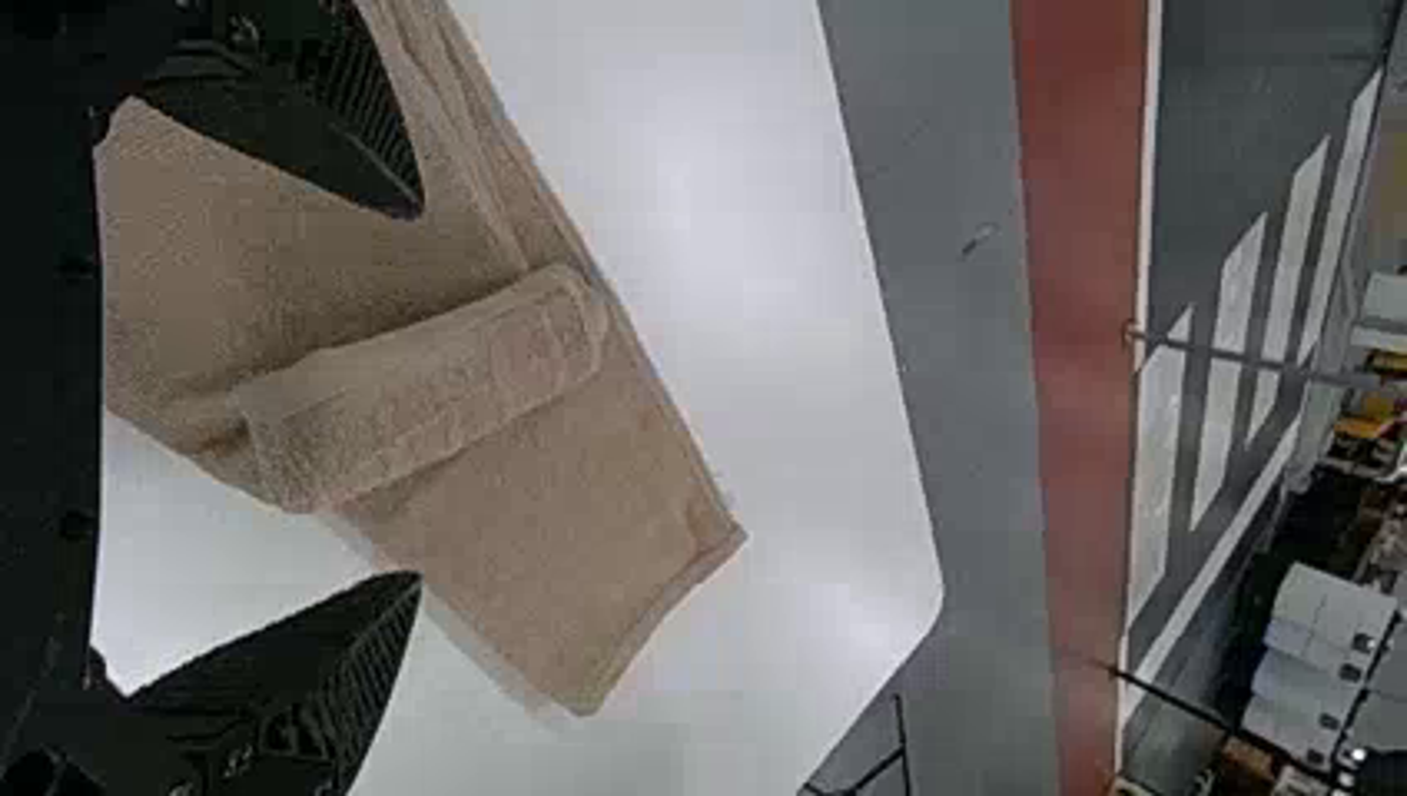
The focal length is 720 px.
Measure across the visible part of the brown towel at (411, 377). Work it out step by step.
Physical size: about 18.8 cm
Endpoints: (230, 481), (596, 272)
Size in the image = sqrt((596 - 230)^2 + (481 - 272)^2) = 421 px
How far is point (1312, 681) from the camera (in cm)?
613.9
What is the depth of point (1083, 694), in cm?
422.8
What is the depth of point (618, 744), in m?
0.51
